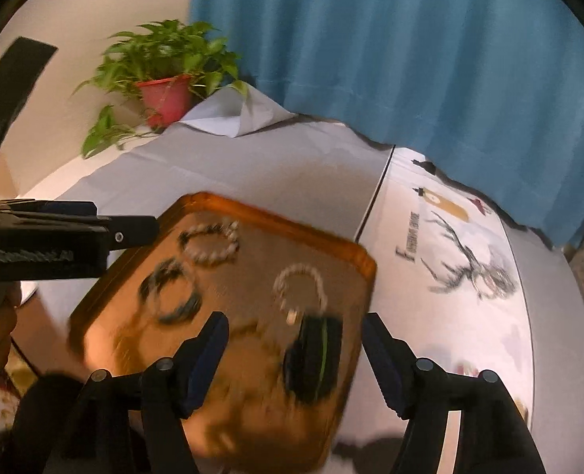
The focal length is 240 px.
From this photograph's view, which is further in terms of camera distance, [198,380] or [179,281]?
[179,281]

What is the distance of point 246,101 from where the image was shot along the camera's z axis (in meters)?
0.476

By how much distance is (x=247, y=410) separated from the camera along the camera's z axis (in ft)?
0.477

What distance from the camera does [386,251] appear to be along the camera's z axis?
11.44 inches

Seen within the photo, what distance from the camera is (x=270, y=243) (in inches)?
10.84

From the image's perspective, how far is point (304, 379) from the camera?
13.2 centimetres

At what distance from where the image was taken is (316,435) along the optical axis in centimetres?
13.5

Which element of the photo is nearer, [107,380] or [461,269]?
[107,380]

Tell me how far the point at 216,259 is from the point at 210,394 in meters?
0.139

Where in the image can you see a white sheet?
(471, 299)

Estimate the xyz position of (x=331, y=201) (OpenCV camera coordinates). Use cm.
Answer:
(5.9, -5.2, 35.4)

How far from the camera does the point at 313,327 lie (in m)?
0.140

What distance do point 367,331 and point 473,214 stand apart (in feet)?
1.551

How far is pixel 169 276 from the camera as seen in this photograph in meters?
0.224

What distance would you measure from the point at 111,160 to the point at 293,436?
22.40 inches

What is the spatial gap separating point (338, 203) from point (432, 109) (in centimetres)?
38.5

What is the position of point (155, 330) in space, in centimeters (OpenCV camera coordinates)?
(-12.2, 8.1, 18.1)

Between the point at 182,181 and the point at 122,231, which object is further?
the point at 182,181
